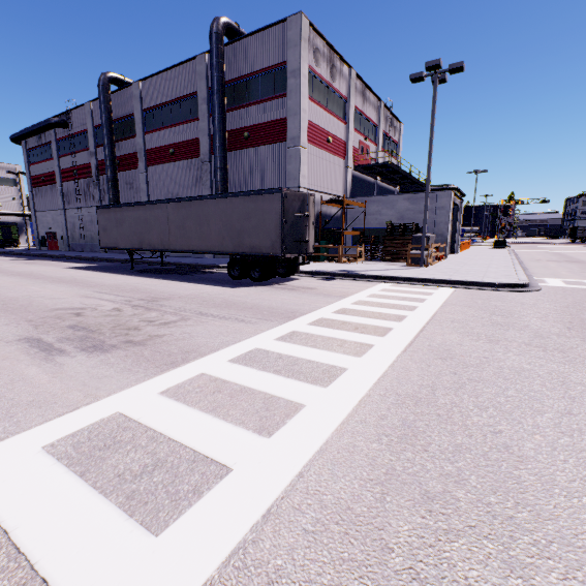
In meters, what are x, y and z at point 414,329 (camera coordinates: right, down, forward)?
(2.77, 0.83, 7.68)

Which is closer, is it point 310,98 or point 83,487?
point 83,487

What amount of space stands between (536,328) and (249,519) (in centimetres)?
803

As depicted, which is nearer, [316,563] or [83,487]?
[316,563]

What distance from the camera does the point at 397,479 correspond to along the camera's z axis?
2960 mm

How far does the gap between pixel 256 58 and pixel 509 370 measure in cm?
2456

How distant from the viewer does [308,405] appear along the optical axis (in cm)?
420

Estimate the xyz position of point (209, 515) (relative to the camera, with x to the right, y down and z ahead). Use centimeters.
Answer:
(-65, 173, 251)

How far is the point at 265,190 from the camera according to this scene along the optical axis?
14055 millimetres

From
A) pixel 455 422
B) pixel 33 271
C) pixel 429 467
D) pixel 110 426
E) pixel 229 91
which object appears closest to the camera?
pixel 429 467

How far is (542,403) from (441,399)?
1229mm

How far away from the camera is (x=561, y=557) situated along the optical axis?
2.28 m

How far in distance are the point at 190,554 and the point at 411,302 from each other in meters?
9.71

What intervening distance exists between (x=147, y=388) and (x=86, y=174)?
38.9 meters

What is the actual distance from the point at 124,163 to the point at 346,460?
35.4 m

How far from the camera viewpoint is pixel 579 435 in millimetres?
3682

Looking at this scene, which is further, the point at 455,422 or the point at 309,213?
the point at 309,213

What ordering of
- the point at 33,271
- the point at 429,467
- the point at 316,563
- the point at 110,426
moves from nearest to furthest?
the point at 316,563, the point at 429,467, the point at 110,426, the point at 33,271

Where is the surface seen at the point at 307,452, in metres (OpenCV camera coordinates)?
(0.14, 1.59, 3.29)

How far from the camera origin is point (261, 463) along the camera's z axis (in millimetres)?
3110

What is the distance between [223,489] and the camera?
278 cm

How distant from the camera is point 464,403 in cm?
432

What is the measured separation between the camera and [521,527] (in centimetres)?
250
